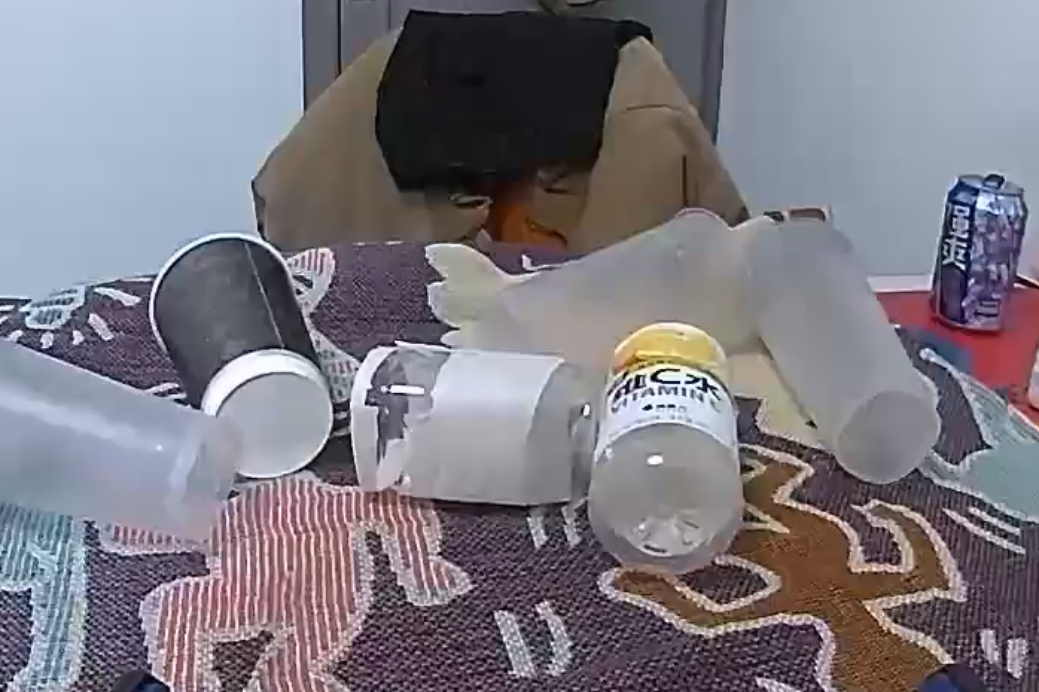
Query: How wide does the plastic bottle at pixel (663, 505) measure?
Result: 5.7 cm
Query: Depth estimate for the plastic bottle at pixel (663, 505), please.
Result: 35.5 cm
